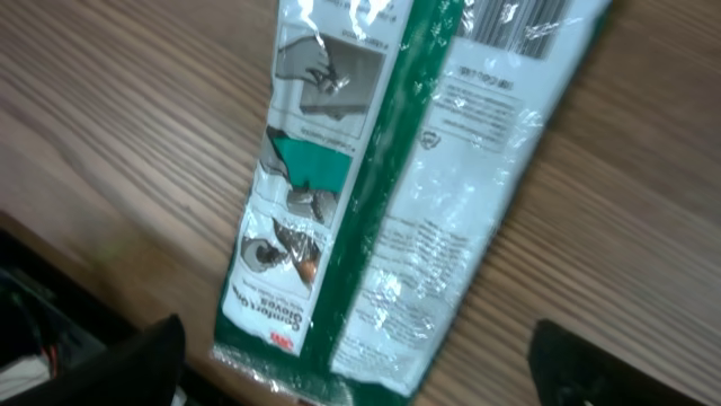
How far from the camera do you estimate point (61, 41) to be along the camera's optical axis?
0.235 metres

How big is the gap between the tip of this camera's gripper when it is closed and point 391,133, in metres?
0.102

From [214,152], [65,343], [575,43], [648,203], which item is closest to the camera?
[575,43]

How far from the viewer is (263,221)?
207mm

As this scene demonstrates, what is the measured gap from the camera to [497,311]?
0.644ft

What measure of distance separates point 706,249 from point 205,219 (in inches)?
10.46

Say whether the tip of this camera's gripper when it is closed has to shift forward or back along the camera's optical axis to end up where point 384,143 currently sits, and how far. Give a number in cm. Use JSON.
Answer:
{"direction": "forward", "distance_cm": 7.8}

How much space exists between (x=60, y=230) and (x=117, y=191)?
8.0 cm

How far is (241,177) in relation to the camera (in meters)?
0.222

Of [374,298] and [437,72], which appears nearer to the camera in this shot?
[437,72]

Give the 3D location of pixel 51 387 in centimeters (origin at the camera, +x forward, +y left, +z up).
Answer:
(6.0, 5.1, -3.1)

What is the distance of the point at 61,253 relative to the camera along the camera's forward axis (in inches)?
11.61

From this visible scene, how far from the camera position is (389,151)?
0.173 meters

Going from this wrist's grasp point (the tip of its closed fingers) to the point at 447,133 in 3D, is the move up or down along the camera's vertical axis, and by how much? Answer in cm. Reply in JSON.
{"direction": "up", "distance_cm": 6.5}

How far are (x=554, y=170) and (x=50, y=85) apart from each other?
32.0cm

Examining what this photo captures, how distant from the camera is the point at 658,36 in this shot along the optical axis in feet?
0.473

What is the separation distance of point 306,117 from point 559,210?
0.129 meters

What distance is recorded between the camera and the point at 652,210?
0.528 feet

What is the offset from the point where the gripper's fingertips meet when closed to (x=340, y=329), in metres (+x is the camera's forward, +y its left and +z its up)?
(0.118, 0.009, -0.040)

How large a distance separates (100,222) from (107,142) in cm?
6.4

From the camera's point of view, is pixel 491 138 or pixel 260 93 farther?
pixel 260 93

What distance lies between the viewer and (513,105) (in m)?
0.152

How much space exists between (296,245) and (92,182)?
6.78 inches

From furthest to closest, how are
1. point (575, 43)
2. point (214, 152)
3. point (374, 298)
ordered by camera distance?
point (214, 152)
point (374, 298)
point (575, 43)

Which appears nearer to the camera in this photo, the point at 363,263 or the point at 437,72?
the point at 437,72

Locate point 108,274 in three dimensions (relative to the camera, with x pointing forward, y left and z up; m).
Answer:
(0.284, 0.195, -0.057)

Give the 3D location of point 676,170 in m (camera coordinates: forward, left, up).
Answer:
(0.155, -0.136, 0.013)
